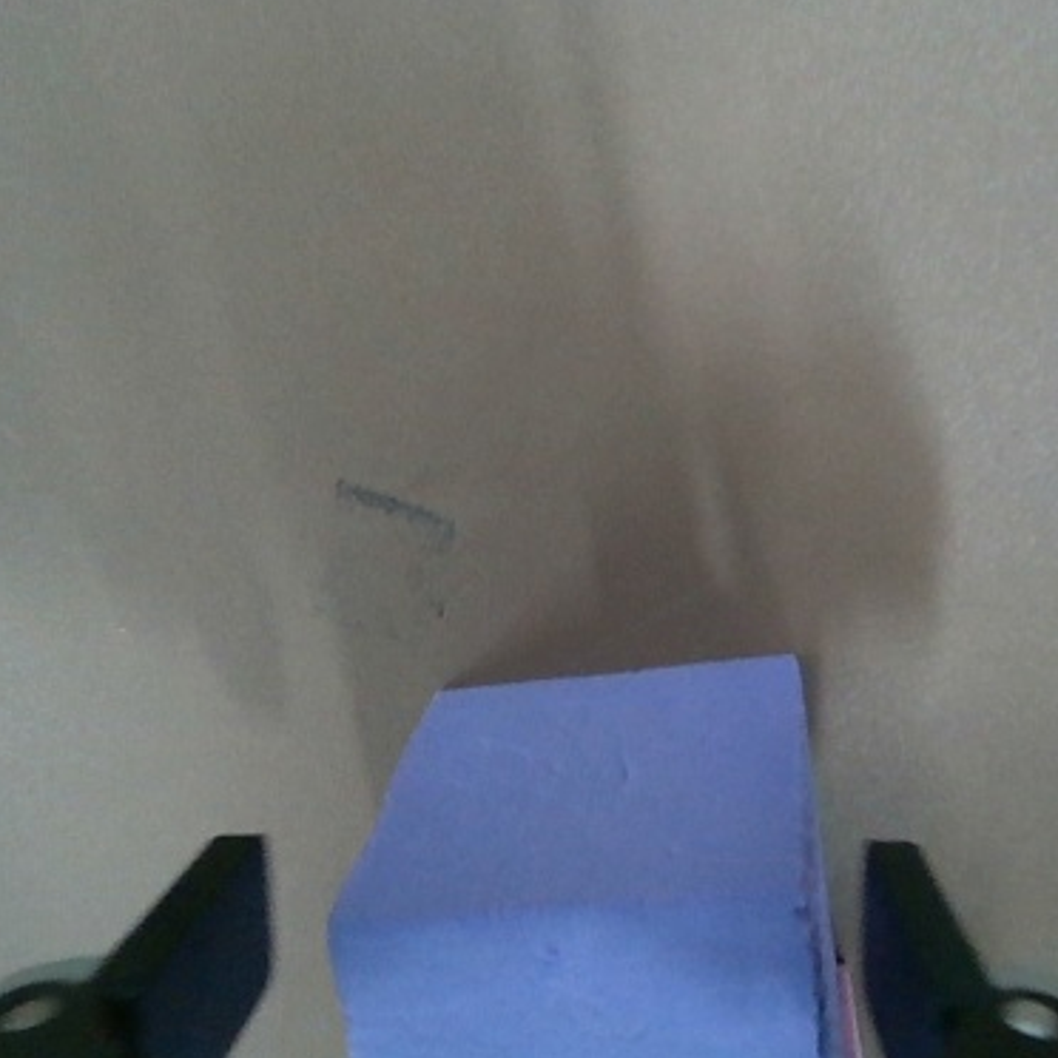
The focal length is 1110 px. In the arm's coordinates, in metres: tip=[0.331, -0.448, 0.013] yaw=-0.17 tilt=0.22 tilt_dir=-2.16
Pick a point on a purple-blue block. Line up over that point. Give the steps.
Purple-blue block: pixel (584, 951)
Where the gripper would land: (565, 912)
Offset right in the picture ~ 0.009 m
Offset up in the picture ~ 0.024 m, after correcting for the viewing angle (in raw pixels, the point is below the landing spot)
Picture right, in the arm's axes = (cos(yaw), sin(yaw)) = (cos(-0.17), sin(-0.17)) = (0.986, -0.169)
Picture up, in the arm's axes = (-sin(yaw), cos(yaw)) = (0.169, 0.986)
Move = offset right * picture right + offset up * picture up = 0.009 * (0.986, -0.169) + 0.024 * (0.169, 0.986) = (0.013, 0.022) m
Target = tip + move = (0.331, -0.448) + (0.013, 0.022) = (0.344, -0.426) m
Distance to move = sqrt(0.013**2 + 0.022**2) = 0.026 m
Already lined up (within 0.02 m)? 0.026 >= 0.02, so no
